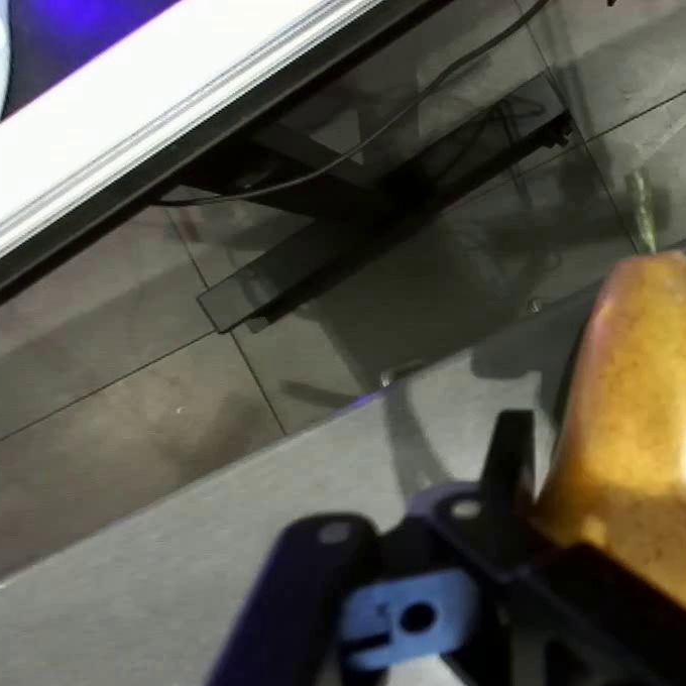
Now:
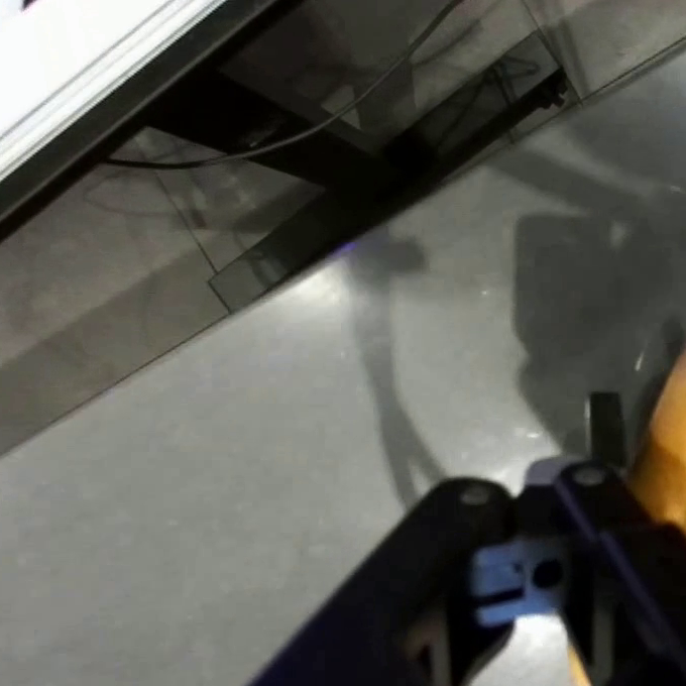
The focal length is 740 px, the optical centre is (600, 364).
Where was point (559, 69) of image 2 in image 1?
[565, 111]
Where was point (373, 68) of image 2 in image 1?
[379, 95]
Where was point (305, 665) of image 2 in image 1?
on the gripper
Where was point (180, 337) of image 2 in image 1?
[165, 349]
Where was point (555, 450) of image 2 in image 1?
hidden
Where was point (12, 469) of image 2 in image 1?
out of view
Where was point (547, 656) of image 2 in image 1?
out of view
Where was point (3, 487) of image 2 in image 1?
out of view
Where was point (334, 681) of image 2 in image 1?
on the gripper
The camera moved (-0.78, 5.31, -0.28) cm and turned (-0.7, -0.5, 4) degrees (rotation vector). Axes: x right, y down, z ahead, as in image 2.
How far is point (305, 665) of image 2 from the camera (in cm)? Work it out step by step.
Match in image 1: it moves with the camera, so can't triangulate
Estimated depth ≈ 8.2 cm
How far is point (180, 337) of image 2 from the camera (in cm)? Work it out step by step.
Match in image 1: (165, 349)
Lens distortion: small
With the camera's turn undone = (165, 349) rotated by (0.7, 0.5, -4) degrees = (173, 370)
Parallax in y = 370 − 337 = 33 px
Pixels from centre = 370 − 364 = 6 px
Depth = (focal length × move down − pixels from centre × move ahead) ÷ parallax = (740 × 5.31 − 6 × (-0.28)) ÷ 33 = (3929.4 − (-1.68)) ÷ 33 = 3931.08 ÷ 33 = 119.1 cm
